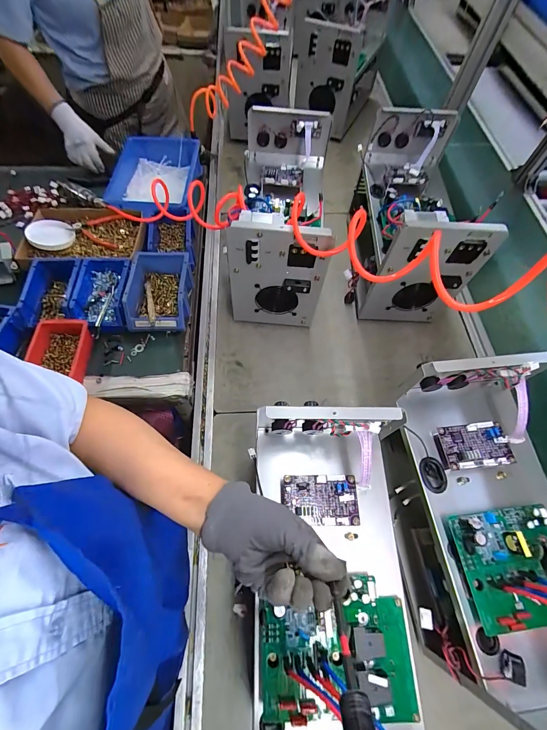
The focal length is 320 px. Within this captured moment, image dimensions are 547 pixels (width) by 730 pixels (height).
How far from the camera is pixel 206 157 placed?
3.305 ft

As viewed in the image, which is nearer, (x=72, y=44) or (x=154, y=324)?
(x=154, y=324)

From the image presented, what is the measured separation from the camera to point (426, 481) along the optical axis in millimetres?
450

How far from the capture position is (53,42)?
2.937 ft

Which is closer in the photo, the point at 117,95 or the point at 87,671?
the point at 87,671

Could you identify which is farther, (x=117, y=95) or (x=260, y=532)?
(x=117, y=95)

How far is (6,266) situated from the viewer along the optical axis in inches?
27.99

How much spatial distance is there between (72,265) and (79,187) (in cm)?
29.2

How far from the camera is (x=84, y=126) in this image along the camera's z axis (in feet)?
2.936

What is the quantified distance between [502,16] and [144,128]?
3.356 feet

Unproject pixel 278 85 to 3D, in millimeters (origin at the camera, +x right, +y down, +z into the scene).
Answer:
(12, -777, 872)

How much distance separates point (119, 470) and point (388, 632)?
34.5cm

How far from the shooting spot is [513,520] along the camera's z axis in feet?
1.343

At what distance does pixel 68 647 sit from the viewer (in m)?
0.210

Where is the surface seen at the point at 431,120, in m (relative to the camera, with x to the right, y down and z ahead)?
(0.334, -0.519, 0.675)

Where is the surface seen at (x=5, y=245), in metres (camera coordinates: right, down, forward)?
(-0.618, -0.276, 0.715)

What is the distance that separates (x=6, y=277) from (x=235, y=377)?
58.3 centimetres

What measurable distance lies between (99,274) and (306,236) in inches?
19.55

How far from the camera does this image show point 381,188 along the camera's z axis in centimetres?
71.5

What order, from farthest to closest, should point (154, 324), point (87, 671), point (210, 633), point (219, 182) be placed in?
point (219, 182) → point (154, 324) → point (210, 633) → point (87, 671)

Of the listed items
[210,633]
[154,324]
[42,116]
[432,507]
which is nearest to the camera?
[432,507]

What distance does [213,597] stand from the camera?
541mm

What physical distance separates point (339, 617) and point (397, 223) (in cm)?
58.1
